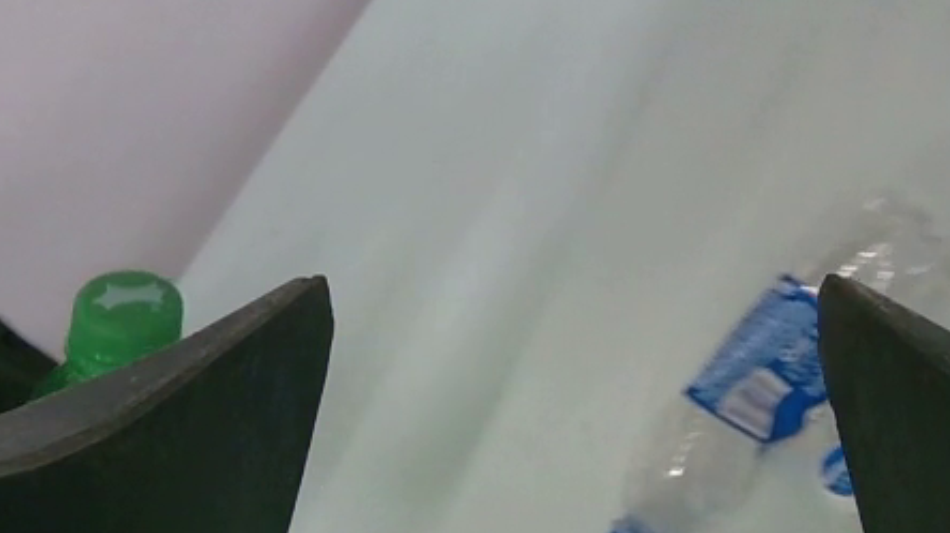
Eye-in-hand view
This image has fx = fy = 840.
Would a person carrying the blue label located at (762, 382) over to the green bottle have to move it toward the right or the left side of the photo? Answer: left
Would advancing the gripper 5 centimetres along its pointing direction carry the fingertips beyond the point level with the blue label? Answer: nope
If a person carried the green bottle to the blue label, would they be moving it farther from the camera or closer to the camera? Answer: farther
